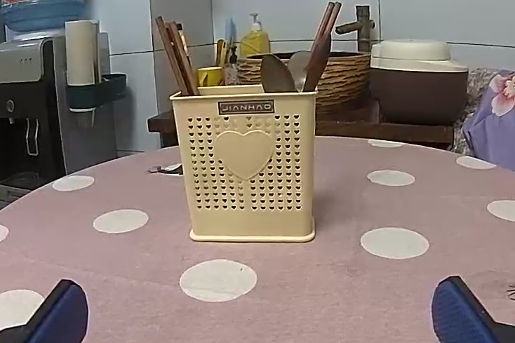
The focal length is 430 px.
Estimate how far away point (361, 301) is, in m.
0.332
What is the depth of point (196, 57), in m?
1.406
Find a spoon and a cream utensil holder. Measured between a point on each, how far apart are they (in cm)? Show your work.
Spoon: pixel (276, 78), depth: about 44.1 cm
Cream utensil holder: pixel (245, 141), depth: about 41.3 cm
Gap in the image plane: about 7.4 cm
Depth gap = 44.1 - 41.3 = 2.8 cm
Straight-line distance = sqrt(gap in the image plane^2 + depth gap^2) = sqrt(7.4^2 + 2.8^2) = 7.9 cm
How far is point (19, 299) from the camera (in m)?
0.337
